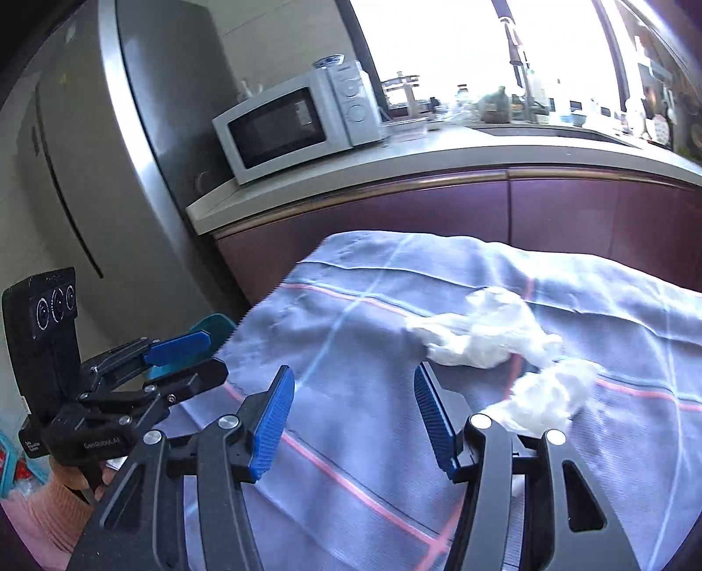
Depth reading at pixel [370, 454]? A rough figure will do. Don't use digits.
sixteen centimetres
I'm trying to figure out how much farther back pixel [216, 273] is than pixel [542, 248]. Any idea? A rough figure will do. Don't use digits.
eighteen centimetres
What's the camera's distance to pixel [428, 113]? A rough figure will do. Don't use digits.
seventy-seven centimetres
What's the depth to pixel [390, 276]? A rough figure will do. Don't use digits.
twenty-nine centimetres
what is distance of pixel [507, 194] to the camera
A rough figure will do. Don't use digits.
forty-seven centimetres
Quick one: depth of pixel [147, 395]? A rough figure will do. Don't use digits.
ten centimetres
